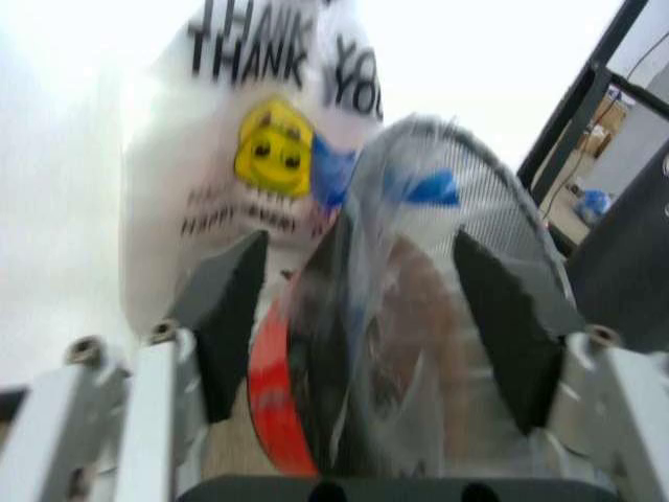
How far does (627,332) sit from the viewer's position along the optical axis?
60.5 centimetres

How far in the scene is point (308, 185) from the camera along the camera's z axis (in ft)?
1.36

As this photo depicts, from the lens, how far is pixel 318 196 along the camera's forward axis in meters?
0.42

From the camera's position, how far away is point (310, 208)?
1.407ft

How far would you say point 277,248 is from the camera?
1.481 feet
